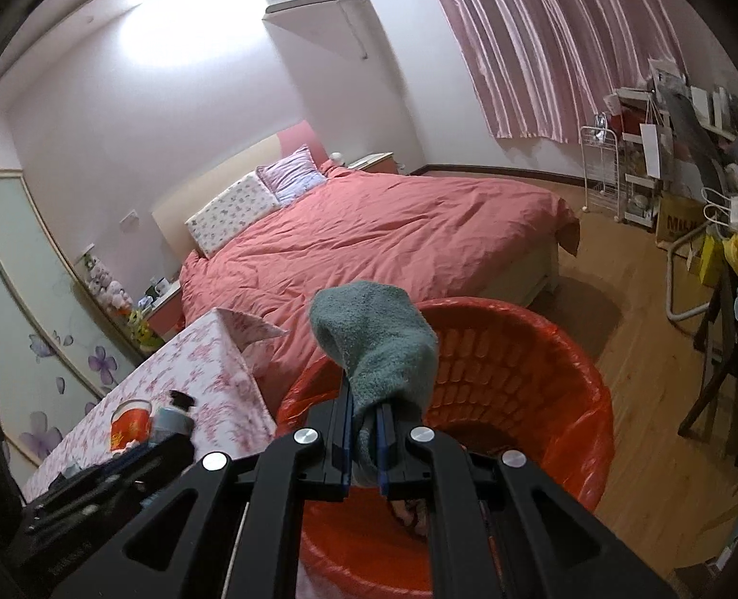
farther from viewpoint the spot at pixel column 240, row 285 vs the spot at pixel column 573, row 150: spot at pixel column 573, row 150
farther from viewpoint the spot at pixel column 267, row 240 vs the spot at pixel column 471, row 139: spot at pixel column 471, row 139
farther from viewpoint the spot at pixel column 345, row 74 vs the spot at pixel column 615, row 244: spot at pixel column 345, row 74
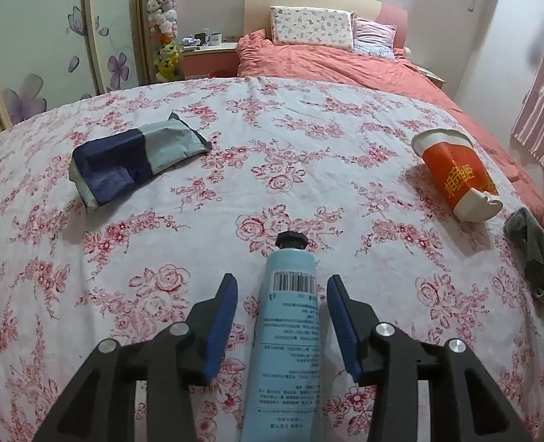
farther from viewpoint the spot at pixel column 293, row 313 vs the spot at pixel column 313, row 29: spot at pixel column 313, row 29
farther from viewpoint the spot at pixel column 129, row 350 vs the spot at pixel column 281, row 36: spot at pixel column 281, row 36
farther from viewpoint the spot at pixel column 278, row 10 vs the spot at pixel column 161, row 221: spot at pixel column 278, row 10
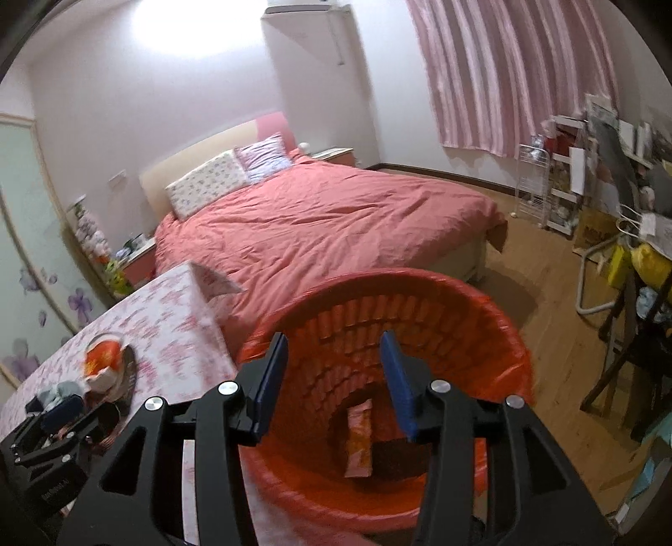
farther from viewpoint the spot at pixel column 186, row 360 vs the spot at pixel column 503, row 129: spot at pixel column 503, row 129
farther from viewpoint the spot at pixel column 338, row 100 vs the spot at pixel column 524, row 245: spot at pixel column 338, row 100
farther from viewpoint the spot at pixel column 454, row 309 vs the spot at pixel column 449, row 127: spot at pixel column 449, row 127
